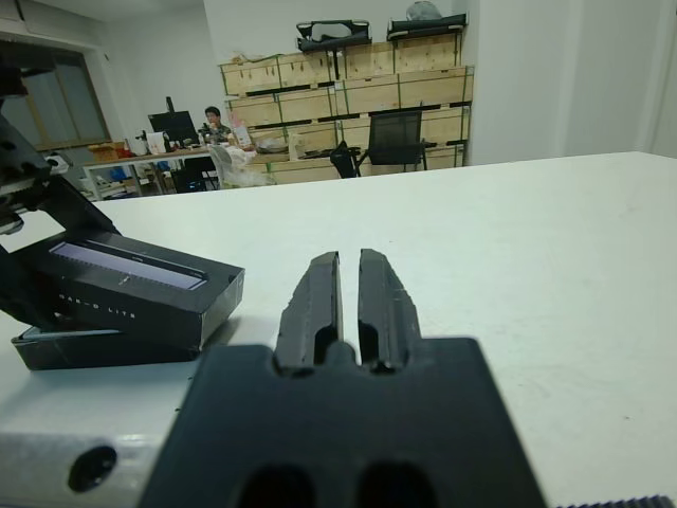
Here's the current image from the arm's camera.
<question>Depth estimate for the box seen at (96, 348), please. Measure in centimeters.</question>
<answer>17.3</answer>
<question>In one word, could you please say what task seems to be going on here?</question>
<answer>Manipulation</answer>
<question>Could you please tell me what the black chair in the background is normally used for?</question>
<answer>Sitting on</answer>
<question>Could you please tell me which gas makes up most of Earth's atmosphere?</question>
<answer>Nitrogen makes up most of Earth's atmosphere.</answer>
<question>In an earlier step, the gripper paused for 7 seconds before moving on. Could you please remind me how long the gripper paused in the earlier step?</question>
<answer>The gripper paused for 7 seconds.</answer>
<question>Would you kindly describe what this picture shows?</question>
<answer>A dark two-fingered gripper points across a white table with a black box at the left, while a person sits at a desk near stacked wooden crates in the background.</answer>
